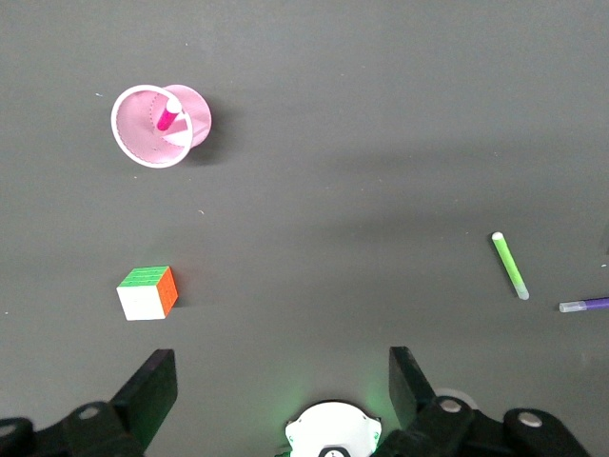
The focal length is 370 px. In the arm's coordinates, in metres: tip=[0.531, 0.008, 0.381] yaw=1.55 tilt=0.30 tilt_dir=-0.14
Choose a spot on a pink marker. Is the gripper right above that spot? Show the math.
Pink marker: pixel (172, 109)
Spot straight below the gripper: (309, 173)
Offset right in the image ≈ -0.140 m
Offset up in the image ≈ 0.095 m
Image right, in the arm's axes = (cos(yaw), sin(yaw)) = (cos(1.55), sin(1.55)) = (0.021, 1.000)
Image up, in the arm's axes = (-sin(yaw), cos(yaw)) = (-1.000, 0.021)
Move = offset right * image right + offset up * image up = -0.140 * (0.021, 1.000) + 0.095 * (-1.000, 0.021) = (-0.098, -0.138) m
Goal = tip + move = (0.531, 0.008) + (-0.098, -0.138) = (0.433, -0.130) m
Length of the move = sqrt((-0.098)^2 + (-0.138)^2) = 0.169 m
Lined up (within 0.02 m)? 0.169 >= 0.02, so no
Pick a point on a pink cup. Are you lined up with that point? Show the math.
Pink cup: pixel (155, 137)
Spot straight below the gripper: (309, 173)
Offset right in the image ≈ -0.192 m
Offset up in the image ≈ 0.058 m
Image right, in the arm's axes = (cos(yaw), sin(yaw)) = (cos(1.55), sin(1.55)) = (0.021, 1.000)
Image up, in the arm's axes = (-sin(yaw), cos(yaw)) = (-1.000, 0.021)
Move = offset right * image right + offset up * image up = -0.192 * (0.021, 1.000) + 0.058 * (-1.000, 0.021) = (-0.062, -0.191) m
Goal = tip + move = (0.531, 0.008) + (-0.062, -0.191) = (0.469, -0.183) m
Length of the move = sqrt((-0.062)^2 + (-0.191)^2) = 0.201 m
Lined up (within 0.02 m)? 0.201 >= 0.02, so no
